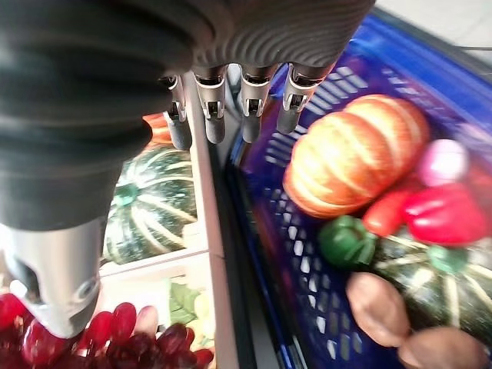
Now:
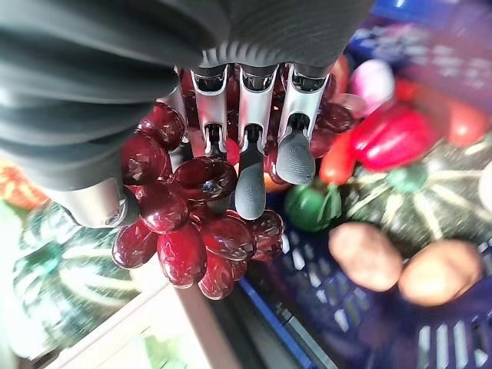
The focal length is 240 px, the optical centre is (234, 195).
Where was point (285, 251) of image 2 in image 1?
[304, 271]
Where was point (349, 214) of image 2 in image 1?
[376, 267]
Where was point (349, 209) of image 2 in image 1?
[378, 262]
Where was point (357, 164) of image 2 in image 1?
[403, 226]
